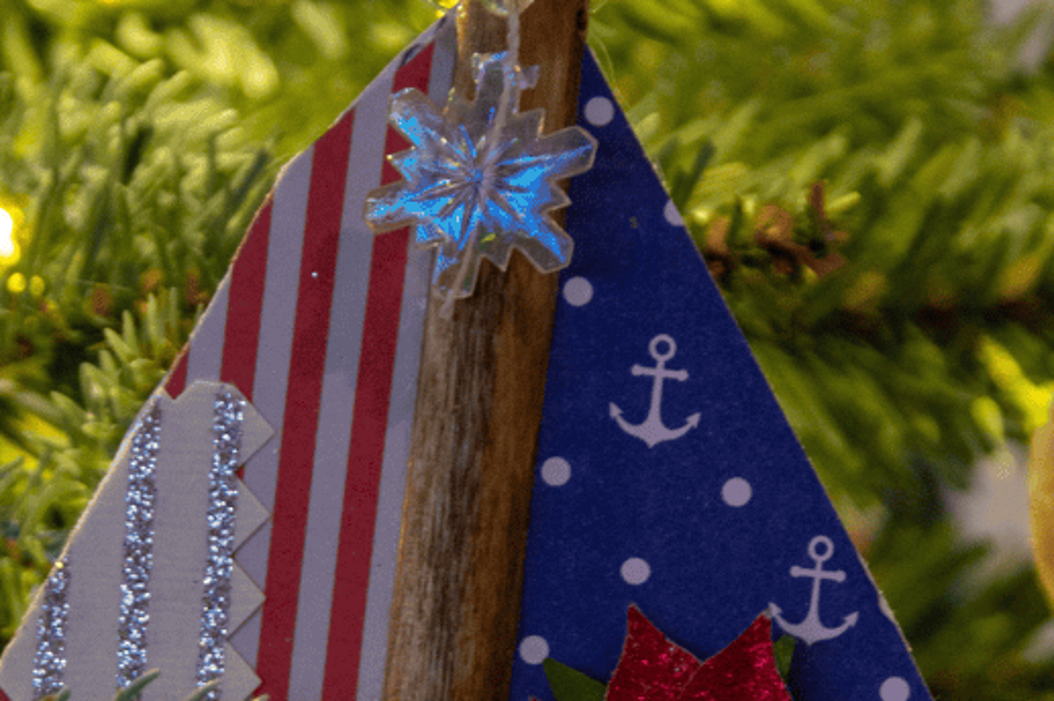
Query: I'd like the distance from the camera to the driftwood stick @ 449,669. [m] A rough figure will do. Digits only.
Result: 0.26
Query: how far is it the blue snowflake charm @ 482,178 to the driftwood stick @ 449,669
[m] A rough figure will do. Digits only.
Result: 0.05
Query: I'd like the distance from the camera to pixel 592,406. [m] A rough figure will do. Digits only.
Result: 0.27
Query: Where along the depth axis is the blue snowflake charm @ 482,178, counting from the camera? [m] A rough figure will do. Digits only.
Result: 0.26
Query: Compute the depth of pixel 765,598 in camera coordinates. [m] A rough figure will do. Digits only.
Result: 0.27
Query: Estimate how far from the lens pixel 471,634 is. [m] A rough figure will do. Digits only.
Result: 0.27
